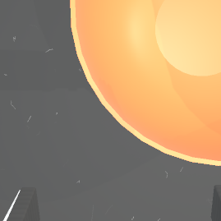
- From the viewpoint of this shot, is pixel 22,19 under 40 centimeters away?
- Yes.
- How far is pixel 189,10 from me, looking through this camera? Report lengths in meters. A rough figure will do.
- 0.27 meters.
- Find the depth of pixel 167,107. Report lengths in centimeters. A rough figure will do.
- 26 centimeters.
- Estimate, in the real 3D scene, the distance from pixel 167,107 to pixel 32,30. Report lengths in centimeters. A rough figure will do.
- 13 centimeters.
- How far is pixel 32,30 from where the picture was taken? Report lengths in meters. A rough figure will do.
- 0.28 meters.
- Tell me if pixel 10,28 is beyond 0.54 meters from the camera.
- No.
